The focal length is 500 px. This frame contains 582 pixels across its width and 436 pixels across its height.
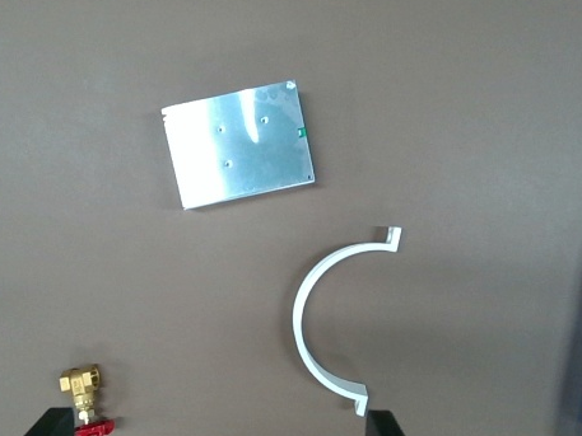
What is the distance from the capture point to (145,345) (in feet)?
1.680

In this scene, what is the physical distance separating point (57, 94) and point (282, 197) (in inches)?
9.96

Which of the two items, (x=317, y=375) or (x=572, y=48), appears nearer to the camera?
(x=317, y=375)

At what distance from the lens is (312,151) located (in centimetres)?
51.8

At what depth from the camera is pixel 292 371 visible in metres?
0.525

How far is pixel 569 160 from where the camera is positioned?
1.769ft

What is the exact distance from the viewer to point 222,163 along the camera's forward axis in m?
0.473

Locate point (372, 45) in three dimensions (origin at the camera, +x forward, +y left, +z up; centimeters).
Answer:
(51.9, -8.1, 17.4)

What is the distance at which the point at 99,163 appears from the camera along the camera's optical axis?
501 millimetres

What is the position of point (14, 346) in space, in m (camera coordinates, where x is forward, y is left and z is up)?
(0.500, 0.298, -0.138)

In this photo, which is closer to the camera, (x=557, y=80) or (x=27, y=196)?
(x=27, y=196)

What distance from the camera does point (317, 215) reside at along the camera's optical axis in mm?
521

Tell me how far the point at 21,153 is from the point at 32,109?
0.151 feet

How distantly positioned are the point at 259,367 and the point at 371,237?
7.25 inches

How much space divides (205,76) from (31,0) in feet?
0.628

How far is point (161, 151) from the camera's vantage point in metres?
0.506

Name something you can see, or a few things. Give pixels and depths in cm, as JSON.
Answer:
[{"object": "brass valve", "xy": [83, 393], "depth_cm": 48.7}, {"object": "white curved bracket", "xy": [299, 317], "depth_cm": 50.1}, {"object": "silver plate", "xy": [237, 145], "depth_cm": 47.3}]
